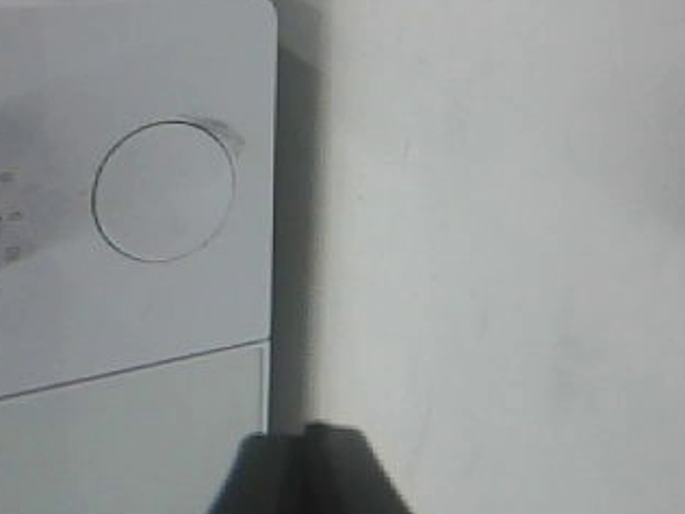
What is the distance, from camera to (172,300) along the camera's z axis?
27.0 cm

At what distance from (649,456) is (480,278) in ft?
0.174

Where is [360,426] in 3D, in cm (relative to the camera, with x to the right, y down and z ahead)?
(0.5, 4.3, 27.9)

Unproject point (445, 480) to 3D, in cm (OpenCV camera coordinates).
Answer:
(2.3, 4.9, 24.2)

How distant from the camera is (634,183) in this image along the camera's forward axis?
0.567ft

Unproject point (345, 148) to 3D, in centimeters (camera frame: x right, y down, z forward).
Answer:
(0.1, -2.7, 26.4)

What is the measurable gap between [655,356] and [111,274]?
0.135 m

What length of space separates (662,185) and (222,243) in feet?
0.425

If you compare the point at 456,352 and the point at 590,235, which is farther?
the point at 456,352

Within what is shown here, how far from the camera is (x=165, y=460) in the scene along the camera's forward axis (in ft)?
0.955

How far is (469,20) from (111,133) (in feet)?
0.284

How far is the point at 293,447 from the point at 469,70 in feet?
0.390

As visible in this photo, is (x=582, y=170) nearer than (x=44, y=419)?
Yes

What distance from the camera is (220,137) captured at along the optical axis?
10.15 inches

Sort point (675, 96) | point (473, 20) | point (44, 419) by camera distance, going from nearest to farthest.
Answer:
point (675, 96) < point (473, 20) < point (44, 419)

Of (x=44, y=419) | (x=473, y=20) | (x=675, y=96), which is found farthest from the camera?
(x=44, y=419)

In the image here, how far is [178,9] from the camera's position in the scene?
0.793 ft

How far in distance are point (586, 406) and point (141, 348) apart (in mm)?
123

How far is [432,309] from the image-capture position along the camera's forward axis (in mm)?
237

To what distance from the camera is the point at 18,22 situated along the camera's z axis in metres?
0.226

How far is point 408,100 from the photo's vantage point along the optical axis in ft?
0.768

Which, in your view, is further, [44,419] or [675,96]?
[44,419]

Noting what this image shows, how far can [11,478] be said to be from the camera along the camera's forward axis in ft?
0.887
